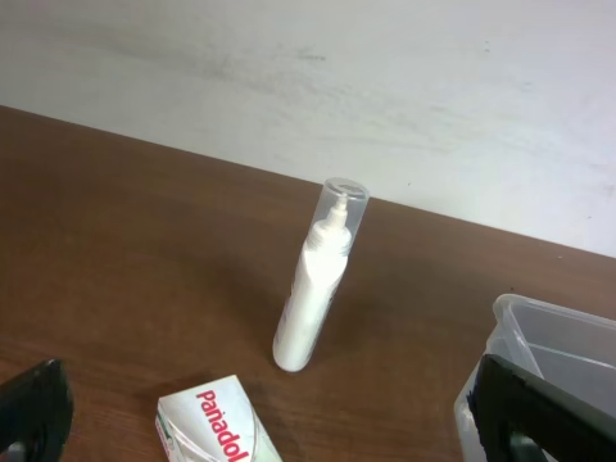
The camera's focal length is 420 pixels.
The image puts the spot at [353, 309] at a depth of 40 cm.
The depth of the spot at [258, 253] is 44 cm.
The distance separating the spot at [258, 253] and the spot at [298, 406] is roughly 18 cm.
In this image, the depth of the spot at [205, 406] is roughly 23 cm.
